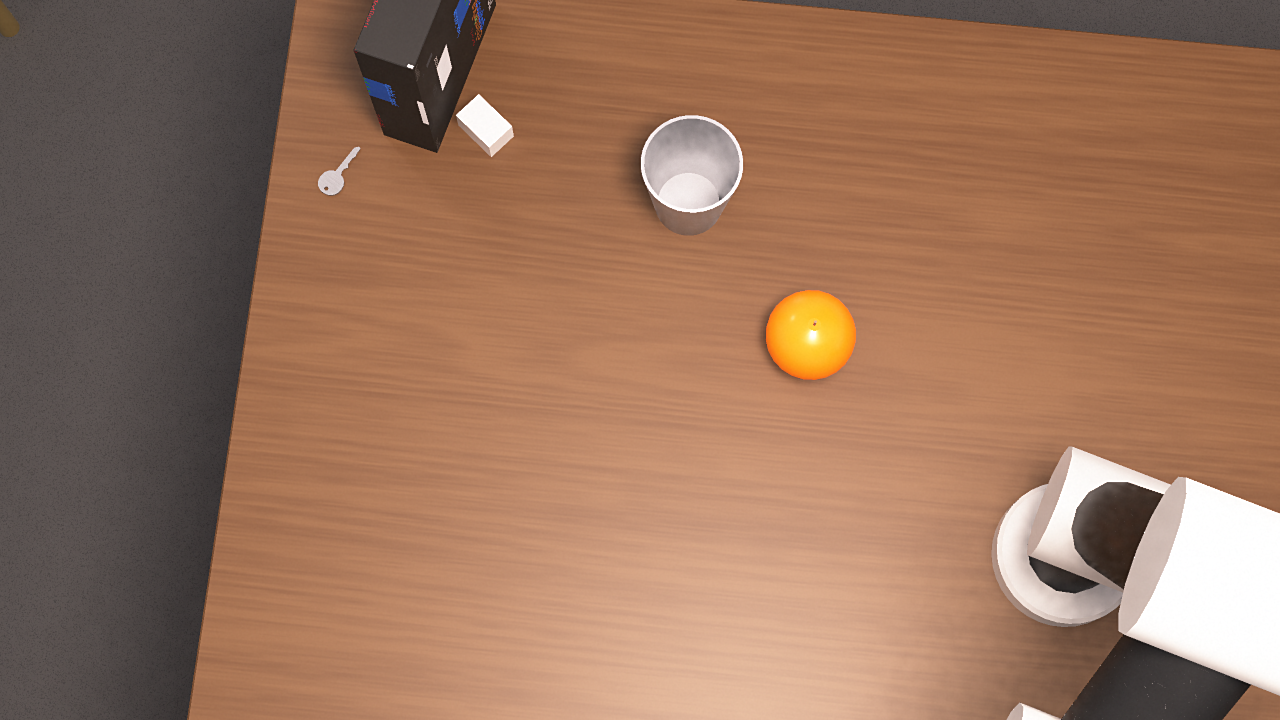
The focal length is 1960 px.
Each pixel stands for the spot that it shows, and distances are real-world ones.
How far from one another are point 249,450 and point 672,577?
40.5cm

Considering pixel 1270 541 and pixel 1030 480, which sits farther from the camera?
pixel 1030 480

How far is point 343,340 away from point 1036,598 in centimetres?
67.4

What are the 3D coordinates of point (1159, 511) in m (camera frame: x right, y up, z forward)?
(0.302, -0.088, 1.141)

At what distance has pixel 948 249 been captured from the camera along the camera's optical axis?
1.846m

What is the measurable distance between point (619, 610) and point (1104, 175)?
0.619 meters

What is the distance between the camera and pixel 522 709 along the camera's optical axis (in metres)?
1.745

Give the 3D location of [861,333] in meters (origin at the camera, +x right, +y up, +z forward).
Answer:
(0.207, 0.025, 1.827)

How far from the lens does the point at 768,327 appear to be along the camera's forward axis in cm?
177.8

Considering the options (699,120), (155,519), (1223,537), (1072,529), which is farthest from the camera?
(155,519)

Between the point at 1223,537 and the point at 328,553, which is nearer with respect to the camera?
the point at 1223,537

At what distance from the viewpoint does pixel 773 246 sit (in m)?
1.846

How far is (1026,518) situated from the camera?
68.93 inches

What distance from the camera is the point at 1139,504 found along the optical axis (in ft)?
4.426

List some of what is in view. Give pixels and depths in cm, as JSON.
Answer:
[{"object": "block", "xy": [485, 125], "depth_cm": 184.5}]

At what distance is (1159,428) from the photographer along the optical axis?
1806mm

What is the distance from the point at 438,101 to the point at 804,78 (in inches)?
14.02

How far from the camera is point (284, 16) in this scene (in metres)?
2.686
